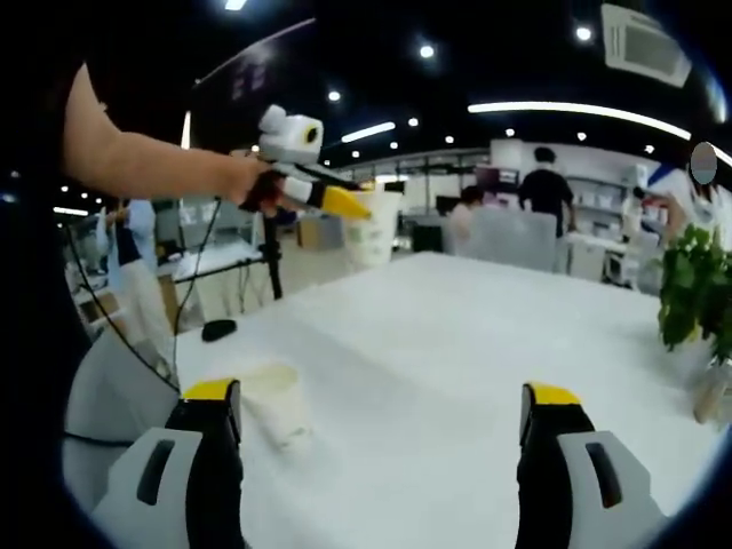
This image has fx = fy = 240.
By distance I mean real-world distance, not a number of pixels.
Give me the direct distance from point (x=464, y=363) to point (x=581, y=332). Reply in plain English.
Point (x=581, y=332) lies at a distance from point (x=464, y=363) of about 33.7 centimeters.
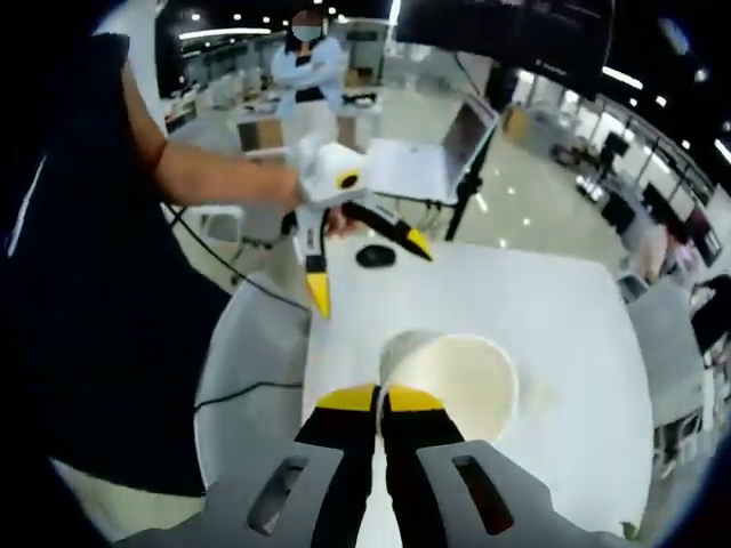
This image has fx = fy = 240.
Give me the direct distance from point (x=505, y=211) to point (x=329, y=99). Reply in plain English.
Point (x=329, y=99) lies at a distance from point (x=505, y=211) of about 210.6 centimeters.
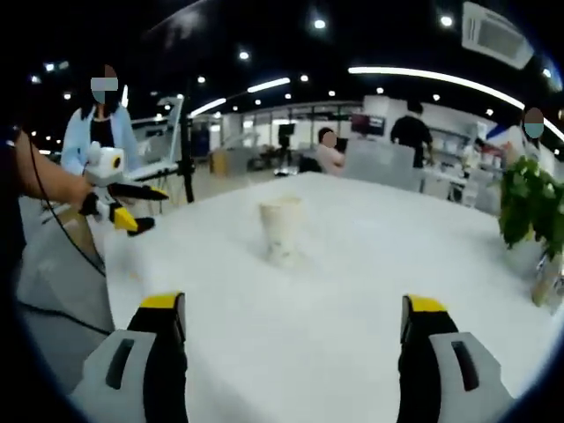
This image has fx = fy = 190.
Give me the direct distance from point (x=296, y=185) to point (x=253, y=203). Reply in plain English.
Point (x=253, y=203) lies at a distance from point (x=296, y=185) of about 30.9 centimeters.
